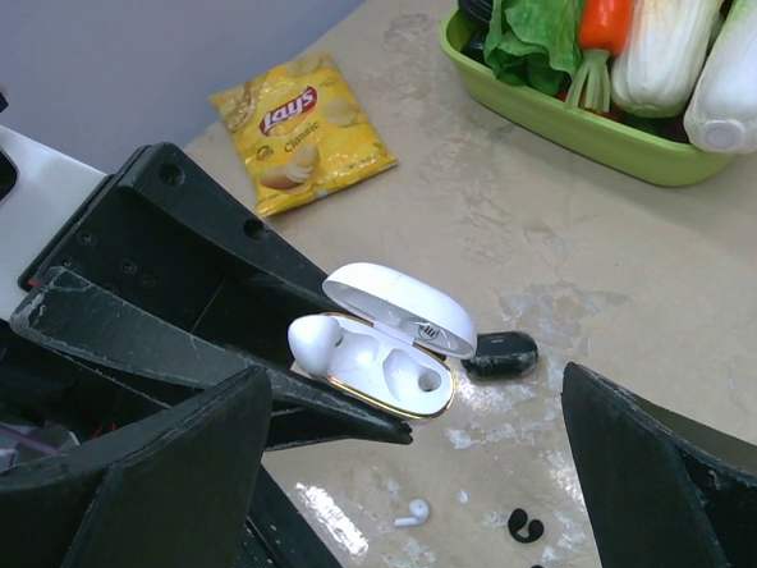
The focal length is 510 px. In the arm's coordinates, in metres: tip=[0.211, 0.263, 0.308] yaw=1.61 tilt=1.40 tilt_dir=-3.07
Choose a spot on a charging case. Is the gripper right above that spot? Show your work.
Charging case: pixel (384, 371)
Spot straight below the gripper: (424, 392)
Offset right in the picture ≈ -0.012 m
Offset up in the picture ≈ 0.005 m
Picture right, in the arm's axes = (cos(yaw), sin(yaw)) = (cos(1.61), sin(1.61)) = (-0.039, 0.999)
Picture up, in the arm's axes = (-sin(yaw), cos(yaw)) = (-0.999, -0.039)
Move = offset right × picture right + offset up × picture up = -0.012 × (-0.039, 0.999) + 0.005 × (-0.999, -0.039) = (-0.005, -0.012) m
Target = tip + move = (0.211, 0.263) + (-0.005, -0.012) = (0.206, 0.251) m
Length of the move = √((-0.005)² + (-0.012)²) = 0.013 m
Lined up (within 0.02 m)? 0.013 < 0.02, so yes
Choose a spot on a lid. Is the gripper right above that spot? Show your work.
Lid: pixel (397, 297)
Spot straight below the gripper: (424, 392)
Offset right in the picture ≈ -0.003 m
Offset up in the picture ≈ 0.022 m
Picture right, in the arm's axes = (cos(yaw), sin(yaw)) = (cos(1.61), sin(1.61)) = (-0.039, 0.999)
Picture up, in the arm's axes = (-sin(yaw), cos(yaw)) = (-0.999, -0.039)
Move = offset right × picture right + offset up × picture up = -0.003 × (-0.039, 0.999) + 0.022 × (-0.999, -0.039) = (-0.022, -0.004) m
Target = tip + move = (0.211, 0.263) + (-0.022, -0.004) = (0.189, 0.259) m
Length of the move = √((-0.022)² + (-0.004)²) = 0.022 m
Lined up (within 0.02 m)? 0.022 ≥ 0.02, so no
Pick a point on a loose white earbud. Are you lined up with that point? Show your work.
Loose white earbud: pixel (416, 517)
Spot straight below the gripper: (424, 392)
Offset right in the picture ≈ -0.062 m
Offset up in the picture ≈ -0.001 m
Picture right, in the arm's axes = (cos(yaw), sin(yaw)) = (cos(1.61), sin(1.61)) = (-0.039, 0.999)
Picture up, in the arm's axes = (-sin(yaw), cos(yaw)) = (-0.999, -0.039)
Move = offset right × picture right + offset up × picture up = -0.062 × (-0.039, 0.999) + (-0.001) × (-0.999, -0.039) = (0.003, -0.062) m
Target = tip + move = (0.211, 0.263) + (0.003, -0.062) = (0.214, 0.201) m
Length of the move = √(0.003² + (-0.062)²) = 0.062 m
Lined up (within 0.02 m)? 0.062 ≥ 0.02, so no
